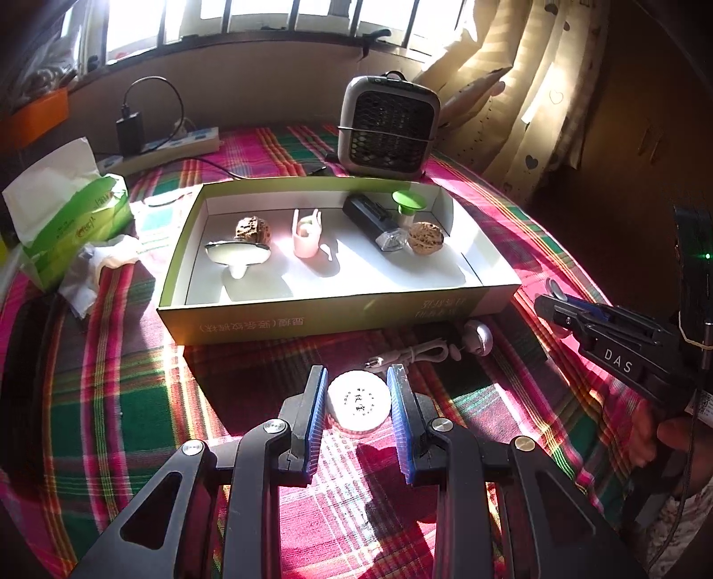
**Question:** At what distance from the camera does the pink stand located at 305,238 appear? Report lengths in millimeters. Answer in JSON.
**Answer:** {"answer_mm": 196}

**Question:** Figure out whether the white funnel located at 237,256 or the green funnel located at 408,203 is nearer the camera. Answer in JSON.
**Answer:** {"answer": "white funnel"}

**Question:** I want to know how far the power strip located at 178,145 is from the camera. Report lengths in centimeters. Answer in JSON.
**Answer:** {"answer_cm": 29.7}

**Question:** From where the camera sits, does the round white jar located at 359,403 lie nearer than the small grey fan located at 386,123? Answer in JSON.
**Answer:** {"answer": true}

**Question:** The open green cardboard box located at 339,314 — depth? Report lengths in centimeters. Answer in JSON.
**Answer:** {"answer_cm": 15.0}

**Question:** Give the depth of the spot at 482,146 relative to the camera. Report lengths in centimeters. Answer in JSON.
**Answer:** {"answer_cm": 63.9}

